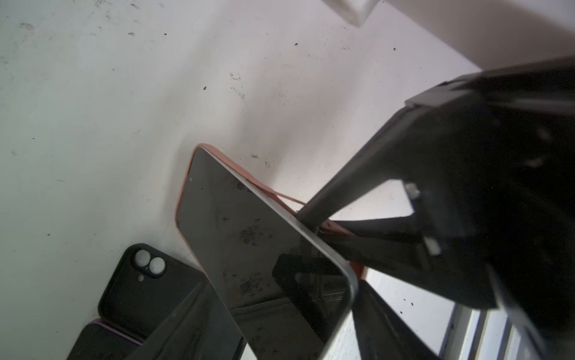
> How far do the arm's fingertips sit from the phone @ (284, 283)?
Straight-line range from the fingertips to the phone @ (284, 283): 0.008 m.
